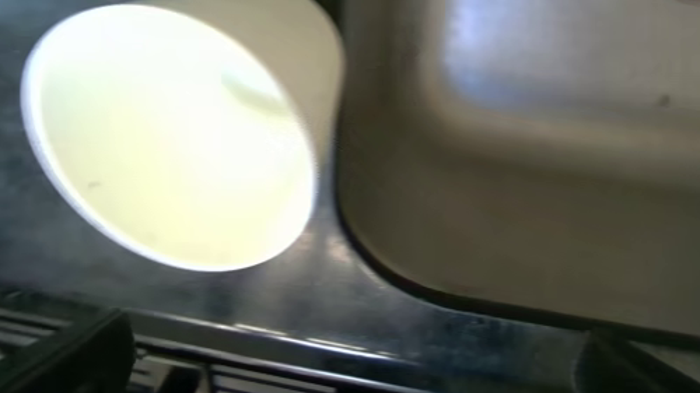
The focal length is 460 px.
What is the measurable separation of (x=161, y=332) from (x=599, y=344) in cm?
27.3

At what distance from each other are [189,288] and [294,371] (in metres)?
0.087

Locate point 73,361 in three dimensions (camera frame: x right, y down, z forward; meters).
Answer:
(-0.047, 0.028, 0.078)

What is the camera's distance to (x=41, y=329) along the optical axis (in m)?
0.317

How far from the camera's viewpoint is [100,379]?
0.284ft

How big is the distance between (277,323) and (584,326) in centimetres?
17.1

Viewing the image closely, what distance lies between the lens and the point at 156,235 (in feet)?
0.390

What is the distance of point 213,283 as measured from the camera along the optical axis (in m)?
0.264

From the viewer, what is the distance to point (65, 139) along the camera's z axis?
0.356ft

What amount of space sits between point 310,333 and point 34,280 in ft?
0.578

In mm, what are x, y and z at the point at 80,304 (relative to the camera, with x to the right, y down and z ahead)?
(-172, 69, 294)

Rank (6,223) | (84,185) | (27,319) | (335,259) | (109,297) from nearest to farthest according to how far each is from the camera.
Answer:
(84,185) → (335,259) → (6,223) → (109,297) → (27,319)

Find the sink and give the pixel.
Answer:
(552, 137)

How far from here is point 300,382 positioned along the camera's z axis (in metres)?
0.303

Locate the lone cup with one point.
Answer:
(174, 123)

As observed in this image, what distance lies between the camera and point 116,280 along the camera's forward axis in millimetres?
276

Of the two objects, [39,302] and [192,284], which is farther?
[39,302]

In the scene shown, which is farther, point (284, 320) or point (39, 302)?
point (39, 302)

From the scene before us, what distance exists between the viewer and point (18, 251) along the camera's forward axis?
27.4 cm
